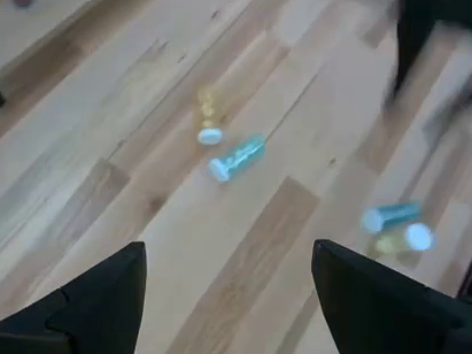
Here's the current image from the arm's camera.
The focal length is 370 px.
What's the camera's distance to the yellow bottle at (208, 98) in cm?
42.9cm
